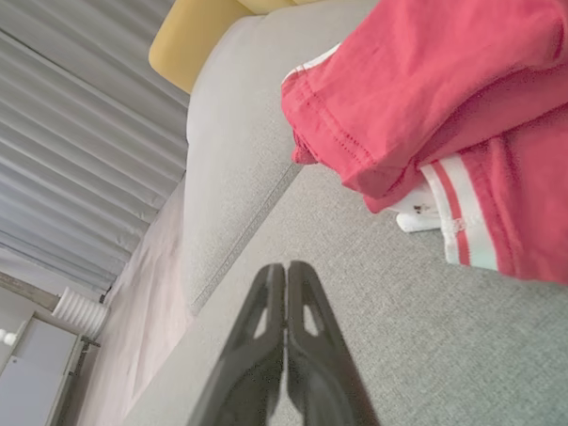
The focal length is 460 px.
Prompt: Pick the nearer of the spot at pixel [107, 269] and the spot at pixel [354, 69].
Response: From the camera's viewpoint, the closer of the spot at pixel [107, 269] and the spot at pixel [354, 69] is the spot at pixel [354, 69].

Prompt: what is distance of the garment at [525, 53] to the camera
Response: In this image, the depth of the garment at [525, 53] is roughly 15.7 centimeters.

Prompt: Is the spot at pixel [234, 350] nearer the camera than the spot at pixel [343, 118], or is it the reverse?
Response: Comparing the spot at pixel [234, 350] and the spot at pixel [343, 118], the smaller distance from the camera belongs to the spot at pixel [234, 350].

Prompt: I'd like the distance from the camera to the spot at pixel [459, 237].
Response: In this image, the depth of the spot at pixel [459, 237] is roughly 16.8 centimeters.

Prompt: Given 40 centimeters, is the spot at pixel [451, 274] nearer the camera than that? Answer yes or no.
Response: Yes

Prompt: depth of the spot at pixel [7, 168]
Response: The camera depth at the spot at pixel [7, 168] is 363.3 centimeters.

